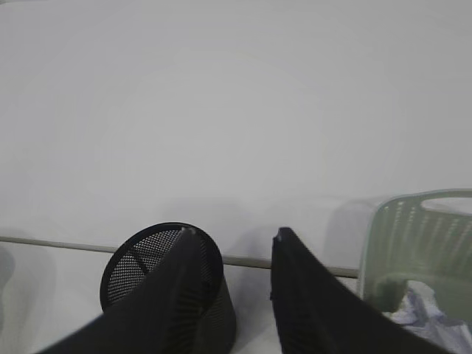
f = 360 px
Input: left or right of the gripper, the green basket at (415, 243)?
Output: right
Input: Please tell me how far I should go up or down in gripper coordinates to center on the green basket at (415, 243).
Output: down by 11.7 centimetres
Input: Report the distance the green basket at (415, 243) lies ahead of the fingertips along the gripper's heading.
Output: approximately 15.0 centimetres
